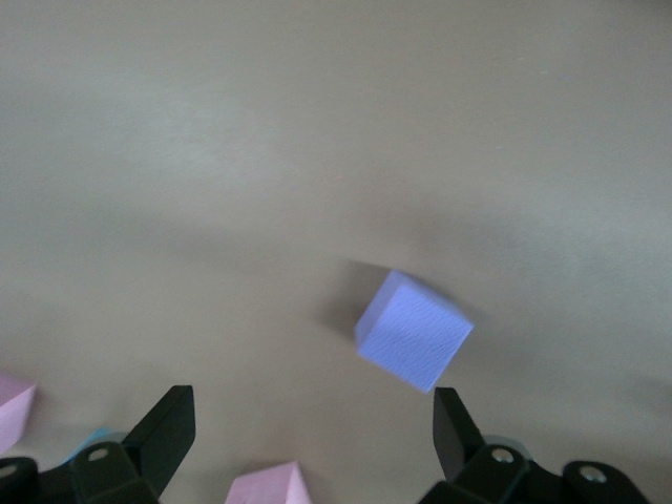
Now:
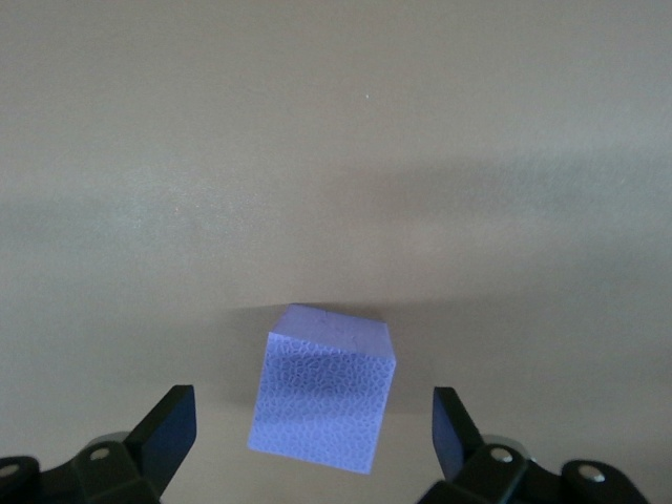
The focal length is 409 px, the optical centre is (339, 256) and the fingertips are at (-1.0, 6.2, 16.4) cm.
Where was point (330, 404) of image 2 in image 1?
[421, 341]
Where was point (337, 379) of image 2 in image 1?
[432, 327]
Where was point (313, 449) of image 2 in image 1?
[399, 367]
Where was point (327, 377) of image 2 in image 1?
[426, 323]
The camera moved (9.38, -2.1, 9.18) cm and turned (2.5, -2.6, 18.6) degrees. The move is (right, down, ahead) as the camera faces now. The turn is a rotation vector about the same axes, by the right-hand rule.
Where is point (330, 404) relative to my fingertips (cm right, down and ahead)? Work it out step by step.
Match in image 1: (421, 341)
Lens distortion: small
With the camera's turn undone = (421, 341) rotated by (-2.5, 2.6, -18.6) degrees = (467, 326)
Disparity in x = 467 - 330 = 137 px
Pixels from centre = 467 - 339 = 128 px
Depth = (focal length * move right - pixels from centre * move ahead) / disparity = (409 * 9.38 - 128 * 9.18) / 137 = (3836.42 - 1175.04) / 137 = 2661.38 / 137 = 19.4 cm
Right of the camera = (x - centre x) * depth / focal length = (330 - 339) * 19.4 / 409 = -0.4 cm
Down from the camera = (y - centre y) * depth / focal length = (404 - 256) * 19.4 / 409 = 7.0 cm
From the fingertips = (right, down, depth) - fingertips = (-0.4, 7.0, 19.4) - (-1.0, 6.2, 16.4) = (0.6, 0.8, 3.0) cm
If I closed now, would that point be between the fingertips? no
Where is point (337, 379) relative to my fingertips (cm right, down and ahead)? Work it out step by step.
Match in image 1: (432, 327)
Lens distortion: small
With the camera's turn undone = (432, 327) rotated by (-2.5, 2.6, -18.6) degrees = (473, 309)
Disparity in x = 473 - 337 = 136 px
Pixels from centre = 473 - 339 = 134 px
Depth = (focal length * move right - pixels from centre * move ahead) / disparity = (409 * 9.38 - 134 * 9.18) / 136 = (3836.42 - 1230.12) / 136 = 2606.3 / 136 = 19.2 cm
Right of the camera = (x - centre x) * depth / focal length = (337 - 339) * 19.2 / 409 = -0.1 cm
Down from the camera = (y - centre y) * depth / focal length = (379 - 256) * 19.2 / 409 = 5.8 cm
From the fingertips = (right, down, depth) - fingertips = (-0.1, 5.8, 19.2) - (-1.0, 6.2, 16.4) = (0.9, -0.4, 2.8) cm
If I closed now, would that point be between the fingertips? no
